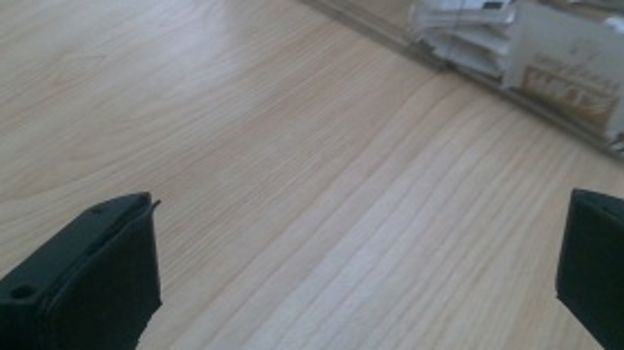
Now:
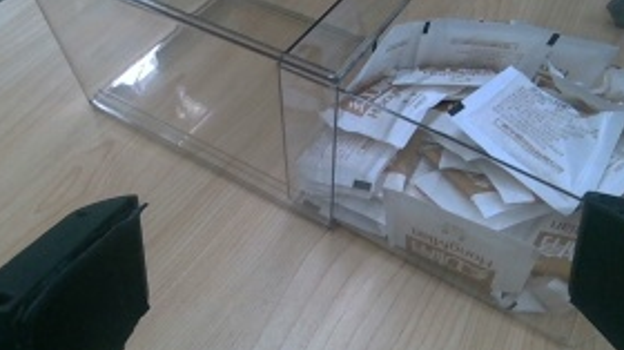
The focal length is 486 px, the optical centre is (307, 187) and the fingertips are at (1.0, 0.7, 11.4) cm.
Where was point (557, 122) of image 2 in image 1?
out of view
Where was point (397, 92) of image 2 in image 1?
out of view
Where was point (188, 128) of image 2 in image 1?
out of view
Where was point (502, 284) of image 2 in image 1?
[620, 121]
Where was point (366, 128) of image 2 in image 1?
out of view
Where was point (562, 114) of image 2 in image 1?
out of view
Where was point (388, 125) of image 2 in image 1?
out of view
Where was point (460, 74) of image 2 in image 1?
out of view
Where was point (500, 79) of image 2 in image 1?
out of view
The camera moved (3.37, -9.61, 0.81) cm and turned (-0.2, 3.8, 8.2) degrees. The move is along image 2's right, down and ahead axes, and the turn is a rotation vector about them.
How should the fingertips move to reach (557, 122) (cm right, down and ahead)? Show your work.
In image 1: out of view, so can't triangulate
Estimated depth ≈ 21.4 cm
Right of the camera = (x − centre x) × depth ÷ focal length = (557 − 307) × 21.4 ÷ 486 = 11.0 cm
Down from the camera = (y − centre y) × depth ÷ focal length = (122 − 187) × 21.4 ÷ 486 = -2.9 cm
Offset = (right, down, depth) − fingertips = (11.0, -2.9, 21.4) − (1.0, 0.7, 11.4) = (10.0, -3.6, 10.0) cm
If I closed now, would that point be between the fingertips? no
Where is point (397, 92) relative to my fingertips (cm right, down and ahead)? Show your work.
In image 1: out of view, so can't triangulate
Estimated depth ≈ 24.8 cm
Right of the camera = (x − centre x) × depth ÷ focal length = (397 − 307) × 24.8 ÷ 486 = 4.6 cm
Down from the camera = (y − centre y) × depth ÷ focal length = (92 − 187) × 24.8 ÷ 486 = -4.8 cm
Offset = (right, down, depth) − fingertips = (4.6, -4.8, 24.8) − (1.0, 0.7, 11.4) = (3.6, -5.5, 13.4) cm
If I closed now, would that point be between the fingertips? no
